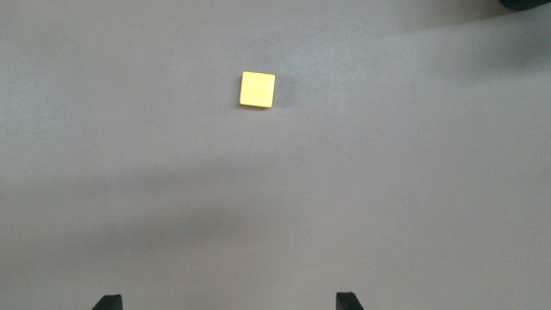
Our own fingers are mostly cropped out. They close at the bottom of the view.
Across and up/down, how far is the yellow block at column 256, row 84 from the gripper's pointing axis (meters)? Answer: It's 0.019 meters right and 0.141 meters up.
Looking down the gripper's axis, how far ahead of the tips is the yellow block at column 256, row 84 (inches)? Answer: It's 16.0 inches.
